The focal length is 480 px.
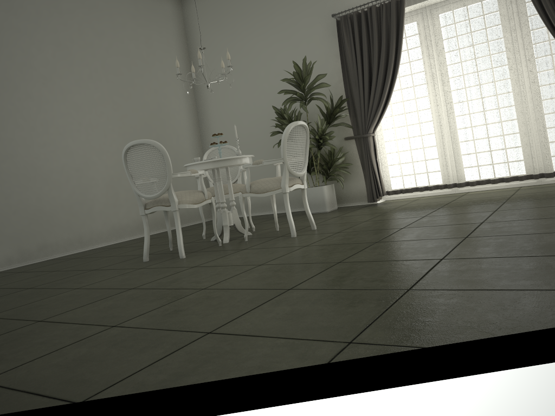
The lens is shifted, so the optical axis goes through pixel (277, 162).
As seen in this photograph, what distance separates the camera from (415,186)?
6.28 metres

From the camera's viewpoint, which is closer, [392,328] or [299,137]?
[392,328]

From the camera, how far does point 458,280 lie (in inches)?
83.2

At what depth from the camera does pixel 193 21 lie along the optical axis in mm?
8210

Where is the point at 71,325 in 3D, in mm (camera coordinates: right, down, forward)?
(-1012, 801, 2349)

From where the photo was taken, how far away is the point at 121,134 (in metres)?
6.87

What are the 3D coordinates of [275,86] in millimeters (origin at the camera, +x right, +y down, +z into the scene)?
(-29, -1180, 7386)

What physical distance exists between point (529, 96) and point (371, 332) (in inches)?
191

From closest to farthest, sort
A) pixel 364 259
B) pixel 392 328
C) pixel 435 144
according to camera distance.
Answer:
pixel 392 328 < pixel 364 259 < pixel 435 144

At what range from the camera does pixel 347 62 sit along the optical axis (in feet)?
21.2

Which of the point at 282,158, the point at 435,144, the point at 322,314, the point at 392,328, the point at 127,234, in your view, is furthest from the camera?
the point at 127,234

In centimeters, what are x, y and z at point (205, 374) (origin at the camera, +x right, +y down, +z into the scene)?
(-22, 66, 149)

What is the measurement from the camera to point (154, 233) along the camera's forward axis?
7.09 metres

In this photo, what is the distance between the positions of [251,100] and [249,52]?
0.76 meters

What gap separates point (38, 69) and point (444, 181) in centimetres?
528

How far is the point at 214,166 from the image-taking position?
464cm

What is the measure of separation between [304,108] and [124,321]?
4.24m

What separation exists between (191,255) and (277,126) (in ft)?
9.43

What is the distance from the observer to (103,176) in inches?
256

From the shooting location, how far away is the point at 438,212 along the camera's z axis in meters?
4.58

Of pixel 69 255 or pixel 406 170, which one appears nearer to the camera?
pixel 69 255

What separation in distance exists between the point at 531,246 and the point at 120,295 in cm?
237
